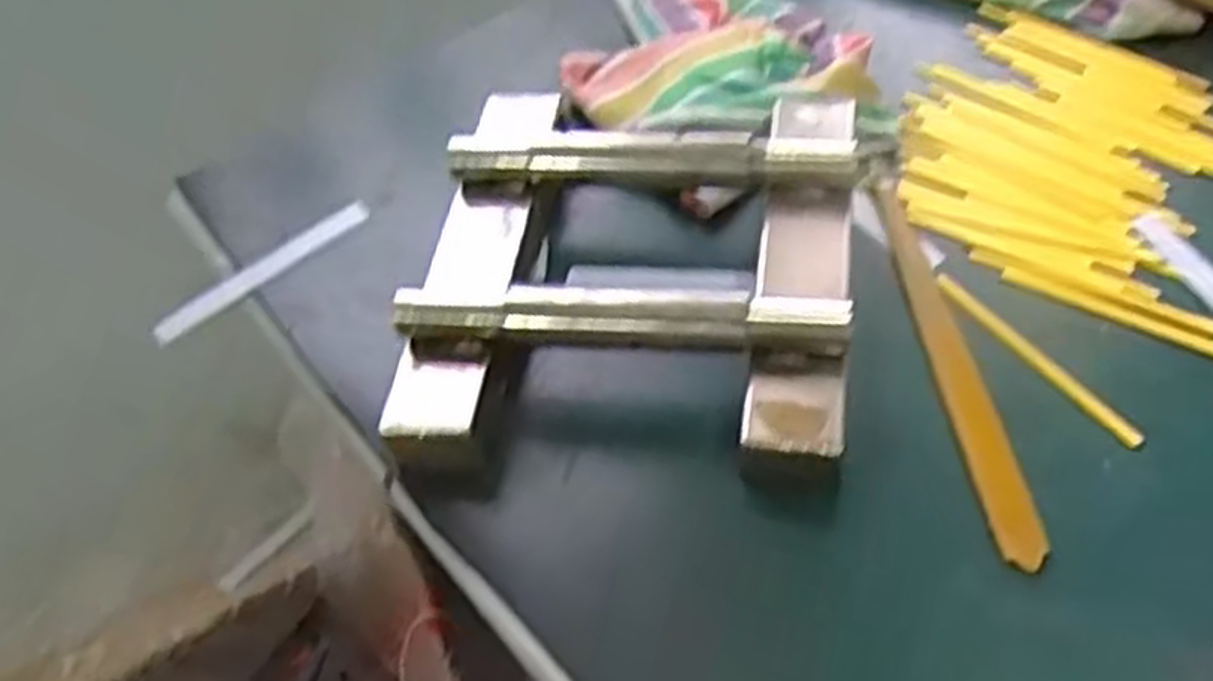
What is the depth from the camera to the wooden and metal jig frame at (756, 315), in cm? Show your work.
Opposite edges: (395, 303), (853, 303)
Physical size across the view ≈ 19.6 cm
Size in pixels = 853 − 395 = 458 px
Focal length ≈ 1080 px
Depth = focal length × physical size ÷ size in pixels = 1080 × 19.6 ÷ 458 = 46.2 cm
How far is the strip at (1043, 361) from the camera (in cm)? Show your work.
Opposite edges: (936, 275), (1143, 446)
Physical size across the view ≈ 10.8 cm
Size in pixels = √((1143 − 936)² + (446 − 275)²) = 268 px
Depth = focal length × physical size ÷ size in pixels = 1080 × 10.8 ÷ 268 = 43.5 cm
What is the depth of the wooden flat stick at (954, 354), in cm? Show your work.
Opposite edges: (878, 180), (1034, 573)
Physical size across the view ≈ 17.3 cm
Size in pixels = √((1034 − 878)² + (573 − 180)²) = 423 px
Depth = focal length × physical size ÷ size in pixels = 1080 × 17.3 ÷ 423 = 44.2 cm
